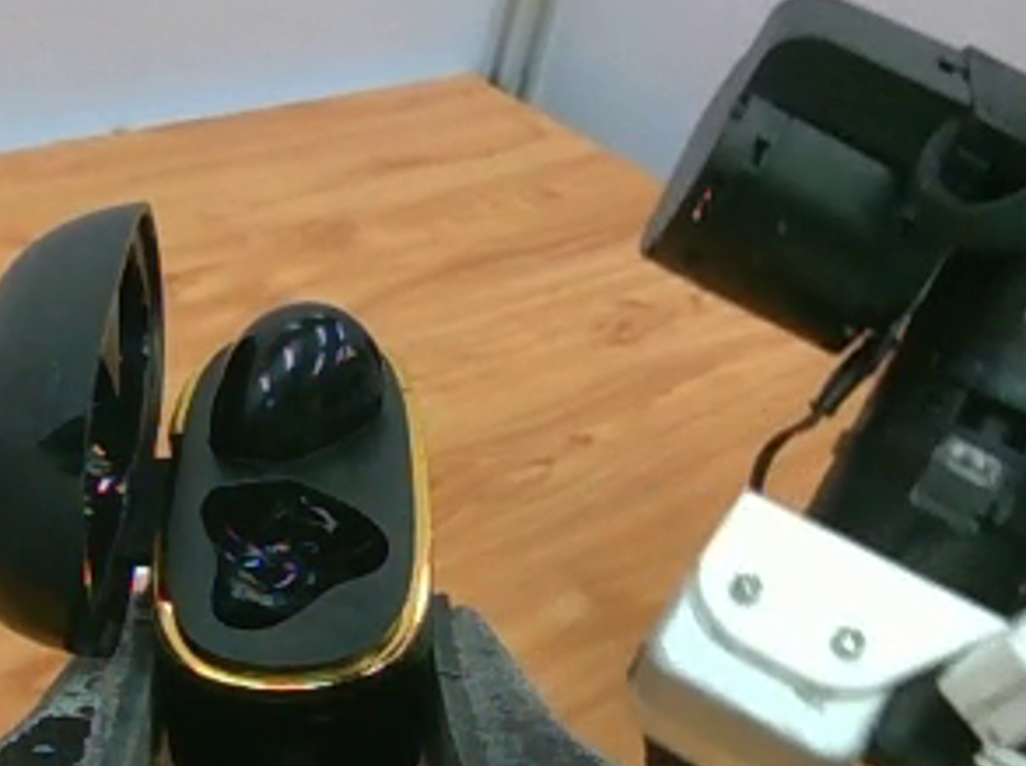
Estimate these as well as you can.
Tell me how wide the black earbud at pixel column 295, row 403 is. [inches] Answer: 0.6 in.
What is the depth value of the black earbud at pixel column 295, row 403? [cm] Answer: 13.3 cm.
